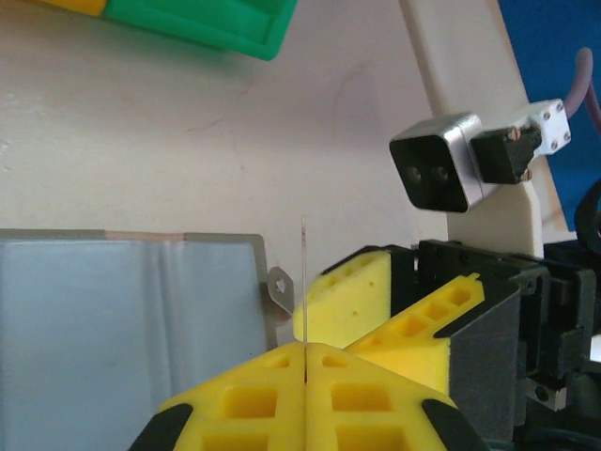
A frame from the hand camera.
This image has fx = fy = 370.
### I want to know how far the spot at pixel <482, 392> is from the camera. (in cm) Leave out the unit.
12.8

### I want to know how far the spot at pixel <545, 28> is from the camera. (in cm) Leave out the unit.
55.2

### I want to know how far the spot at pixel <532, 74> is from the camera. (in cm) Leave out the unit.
56.9

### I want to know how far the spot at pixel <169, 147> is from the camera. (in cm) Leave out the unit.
21.7

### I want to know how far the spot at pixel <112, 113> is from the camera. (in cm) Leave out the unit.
19.5

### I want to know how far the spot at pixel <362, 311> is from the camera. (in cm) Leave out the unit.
18.8

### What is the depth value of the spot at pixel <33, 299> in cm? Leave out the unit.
14.6

